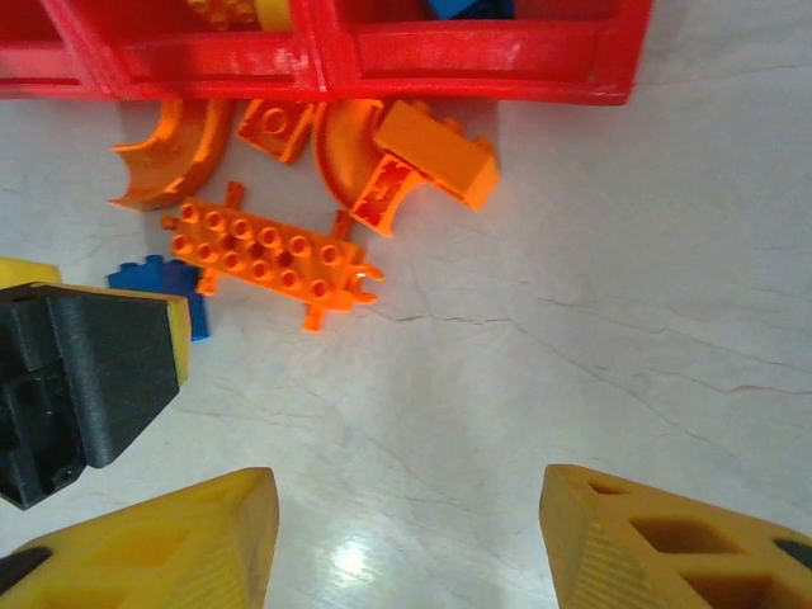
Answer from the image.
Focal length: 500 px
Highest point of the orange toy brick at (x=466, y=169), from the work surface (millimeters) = 32
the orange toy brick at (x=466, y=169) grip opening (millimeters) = 25
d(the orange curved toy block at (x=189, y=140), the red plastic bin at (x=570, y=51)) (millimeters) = 186
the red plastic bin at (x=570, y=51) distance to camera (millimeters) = 175
